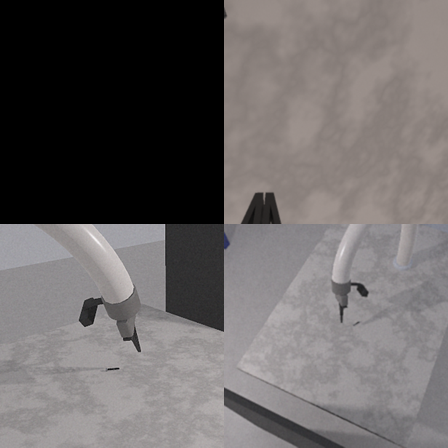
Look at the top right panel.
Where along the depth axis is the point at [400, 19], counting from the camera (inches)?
8.3
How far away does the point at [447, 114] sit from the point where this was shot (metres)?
0.267
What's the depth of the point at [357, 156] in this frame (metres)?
0.239
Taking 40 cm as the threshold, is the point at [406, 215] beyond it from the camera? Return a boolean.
false
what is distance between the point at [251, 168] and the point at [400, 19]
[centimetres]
10.7
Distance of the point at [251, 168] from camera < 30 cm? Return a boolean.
true
